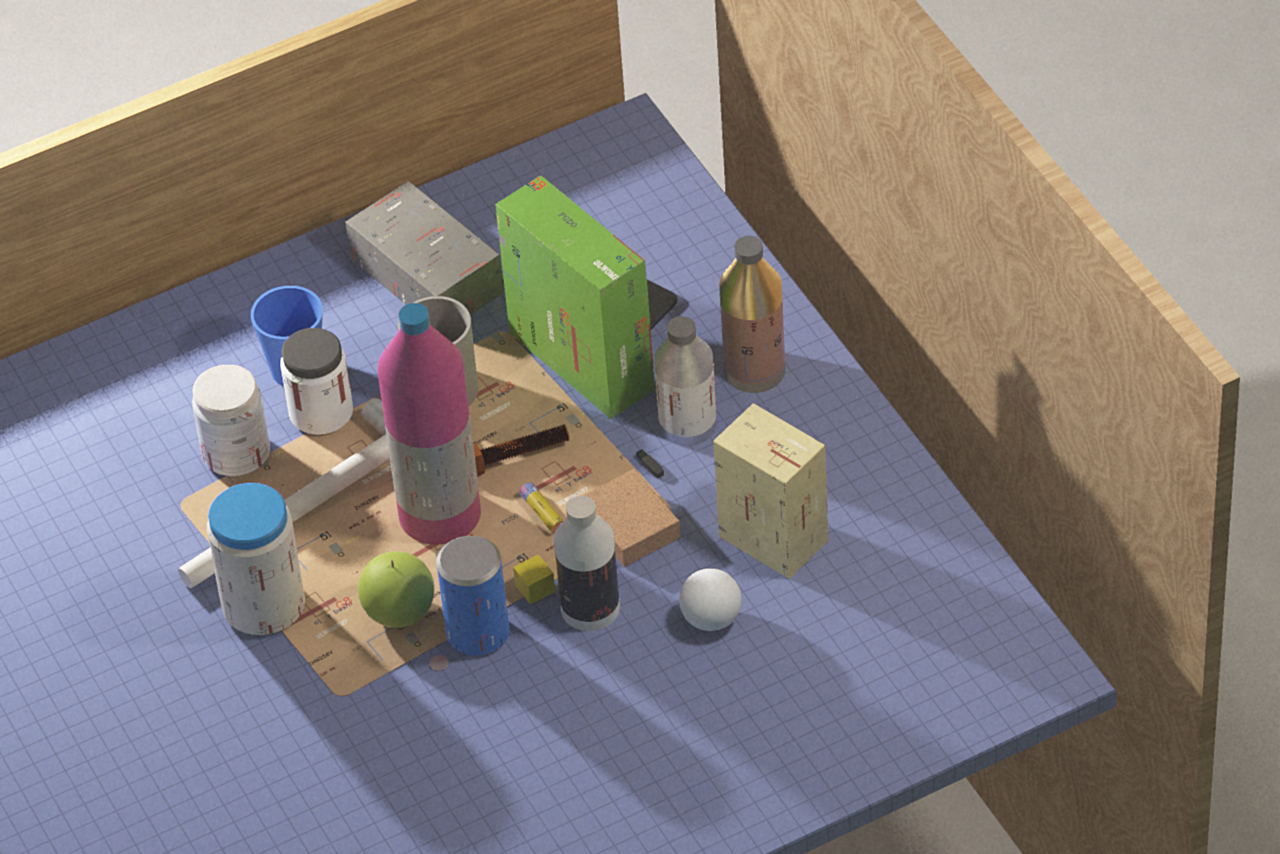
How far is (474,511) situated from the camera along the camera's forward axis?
4.80 m

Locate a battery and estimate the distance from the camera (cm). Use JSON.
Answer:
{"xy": [541, 506], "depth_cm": 480.7}

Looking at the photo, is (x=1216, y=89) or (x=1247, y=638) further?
(x=1216, y=89)

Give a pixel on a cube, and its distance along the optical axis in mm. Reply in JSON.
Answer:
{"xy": [534, 579], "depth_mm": 4725}

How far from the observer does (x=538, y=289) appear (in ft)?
15.99

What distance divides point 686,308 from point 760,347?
167 millimetres

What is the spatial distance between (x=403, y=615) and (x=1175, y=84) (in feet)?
6.43

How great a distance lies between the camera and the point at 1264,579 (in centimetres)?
567.2

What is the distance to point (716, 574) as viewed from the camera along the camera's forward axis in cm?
467.8

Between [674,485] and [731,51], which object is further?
[731,51]

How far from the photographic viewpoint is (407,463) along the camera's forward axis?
4.71 m

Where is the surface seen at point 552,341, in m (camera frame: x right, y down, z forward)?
(-0.094, -0.092, 4.917)

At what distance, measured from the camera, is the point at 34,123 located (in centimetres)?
632.1

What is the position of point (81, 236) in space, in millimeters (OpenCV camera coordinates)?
(-620, -212, 5065)

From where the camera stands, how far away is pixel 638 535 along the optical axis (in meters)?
4.76

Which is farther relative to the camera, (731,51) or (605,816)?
(731,51)

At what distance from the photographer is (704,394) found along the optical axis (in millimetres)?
4826

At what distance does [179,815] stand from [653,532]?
1.904 feet

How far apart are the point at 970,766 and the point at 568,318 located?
0.67m
